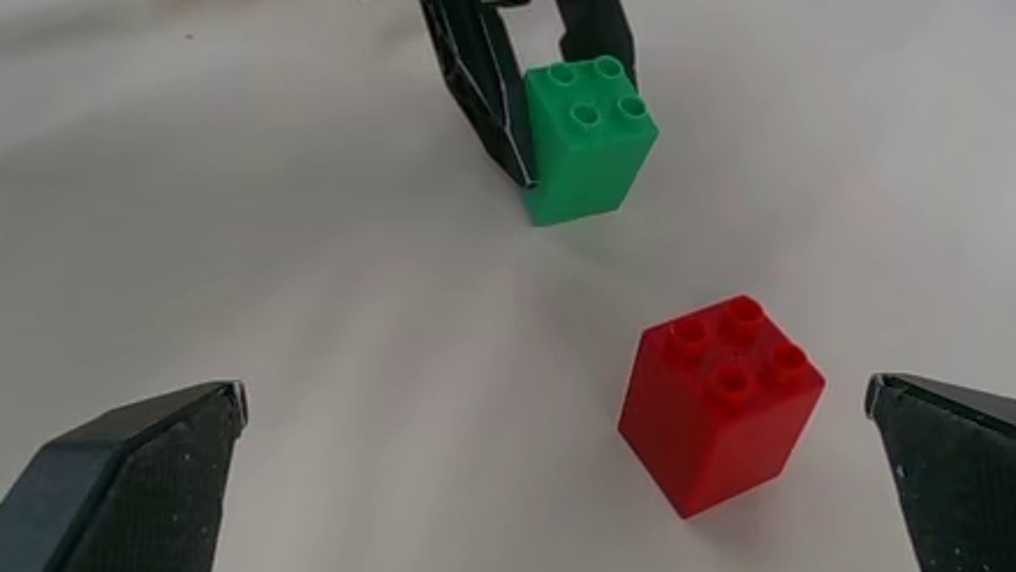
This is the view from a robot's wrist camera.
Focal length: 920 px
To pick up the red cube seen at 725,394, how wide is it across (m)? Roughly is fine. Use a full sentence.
The red cube seen at 725,394 is roughly 0.05 meters across.
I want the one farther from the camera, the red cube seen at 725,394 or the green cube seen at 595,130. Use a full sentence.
Comparing the red cube seen at 725,394 with the green cube seen at 595,130, the object at greater depth is the green cube.
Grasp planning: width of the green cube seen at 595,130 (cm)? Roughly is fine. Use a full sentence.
Side to side, the width of the green cube seen at 595,130 is about 4 centimeters.
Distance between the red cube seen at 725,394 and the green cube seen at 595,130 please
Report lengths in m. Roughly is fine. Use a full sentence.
The red cube seen at 725,394 and the green cube seen at 595,130 sit about 0.10 meters from each other.
